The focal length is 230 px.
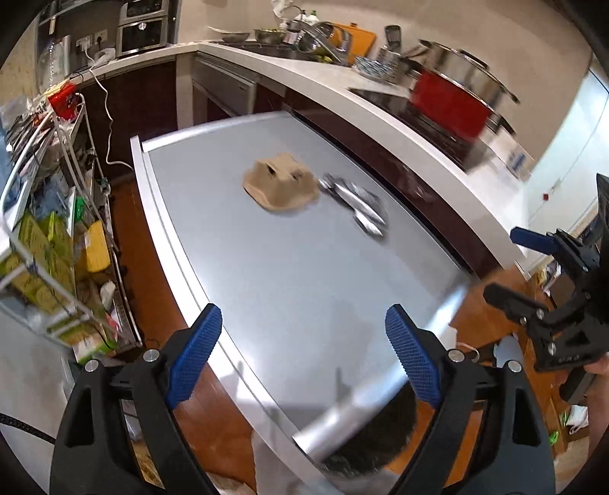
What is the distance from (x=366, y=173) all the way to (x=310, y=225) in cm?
19.1

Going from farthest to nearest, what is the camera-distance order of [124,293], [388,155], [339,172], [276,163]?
[124,293] > [339,172] > [388,155] > [276,163]

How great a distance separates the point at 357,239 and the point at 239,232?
0.16 metres

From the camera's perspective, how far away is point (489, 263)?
0.28 m

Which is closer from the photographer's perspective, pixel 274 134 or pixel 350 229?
pixel 350 229

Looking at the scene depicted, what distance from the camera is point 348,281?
0.28 metres

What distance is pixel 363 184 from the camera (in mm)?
401

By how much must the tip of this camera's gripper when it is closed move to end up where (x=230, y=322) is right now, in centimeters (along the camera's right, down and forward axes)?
(-7.2, 3.9, 8.8)

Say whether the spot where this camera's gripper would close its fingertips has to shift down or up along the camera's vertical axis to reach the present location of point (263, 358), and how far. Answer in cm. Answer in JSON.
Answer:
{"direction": "down", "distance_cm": 7.1}

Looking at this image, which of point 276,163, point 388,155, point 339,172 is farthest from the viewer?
point 339,172

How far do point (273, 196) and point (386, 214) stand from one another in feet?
0.60

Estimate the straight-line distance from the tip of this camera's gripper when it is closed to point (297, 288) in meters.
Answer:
0.13

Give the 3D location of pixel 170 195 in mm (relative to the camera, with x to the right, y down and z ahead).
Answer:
(-190, -76, 294)

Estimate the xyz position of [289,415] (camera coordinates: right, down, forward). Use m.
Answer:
(-0.012, 0.155, 0.177)

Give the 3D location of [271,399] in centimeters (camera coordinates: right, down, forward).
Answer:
(-2.9, 13.9, 18.2)

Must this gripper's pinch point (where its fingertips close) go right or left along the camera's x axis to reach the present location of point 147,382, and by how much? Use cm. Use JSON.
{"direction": "left", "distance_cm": 4.9}

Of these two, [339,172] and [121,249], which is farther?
[121,249]

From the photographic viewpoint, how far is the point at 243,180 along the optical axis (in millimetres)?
339

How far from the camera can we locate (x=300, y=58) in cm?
92.0

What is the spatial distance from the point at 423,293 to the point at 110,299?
872 millimetres

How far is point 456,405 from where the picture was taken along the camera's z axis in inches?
1.71

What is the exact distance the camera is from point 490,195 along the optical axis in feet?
0.93

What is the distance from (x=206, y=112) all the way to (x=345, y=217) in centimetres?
127.2

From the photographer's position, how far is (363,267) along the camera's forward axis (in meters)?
0.29

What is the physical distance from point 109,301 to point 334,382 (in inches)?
30.67

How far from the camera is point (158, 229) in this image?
23.8cm
